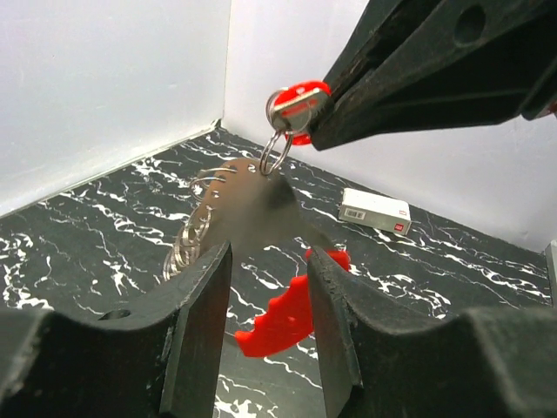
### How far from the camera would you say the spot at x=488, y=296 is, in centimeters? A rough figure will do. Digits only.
47

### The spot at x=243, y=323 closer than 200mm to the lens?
No

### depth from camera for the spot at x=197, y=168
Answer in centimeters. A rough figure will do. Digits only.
66

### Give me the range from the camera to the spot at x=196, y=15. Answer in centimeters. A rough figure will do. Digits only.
67

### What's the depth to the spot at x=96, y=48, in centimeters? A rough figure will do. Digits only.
53

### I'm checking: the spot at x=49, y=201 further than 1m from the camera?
No

